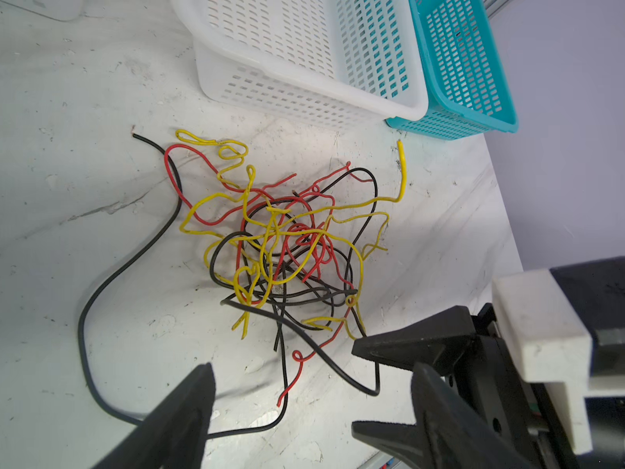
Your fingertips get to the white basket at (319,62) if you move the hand 0.010 m right, 0.119 m up and 0.363 m forward.
